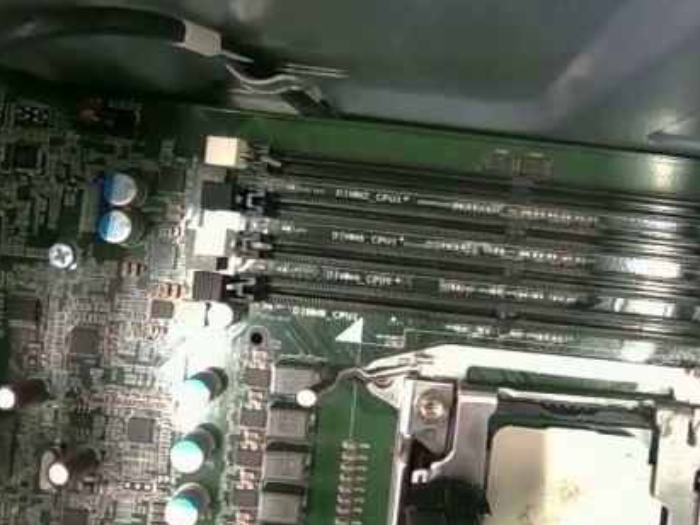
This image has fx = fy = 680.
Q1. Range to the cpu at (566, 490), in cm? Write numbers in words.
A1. sixteen centimetres

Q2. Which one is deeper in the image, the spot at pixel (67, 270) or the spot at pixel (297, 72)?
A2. the spot at pixel (67, 270)

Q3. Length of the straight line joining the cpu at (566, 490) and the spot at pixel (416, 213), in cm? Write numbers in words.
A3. eight centimetres

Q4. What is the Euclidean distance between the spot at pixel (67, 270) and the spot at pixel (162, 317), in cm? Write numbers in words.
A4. three centimetres

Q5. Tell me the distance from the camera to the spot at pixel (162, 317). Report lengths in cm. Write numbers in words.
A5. seventeen centimetres

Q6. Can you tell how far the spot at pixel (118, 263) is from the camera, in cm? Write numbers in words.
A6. seventeen centimetres

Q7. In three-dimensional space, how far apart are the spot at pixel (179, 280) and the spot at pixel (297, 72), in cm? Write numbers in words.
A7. six centimetres

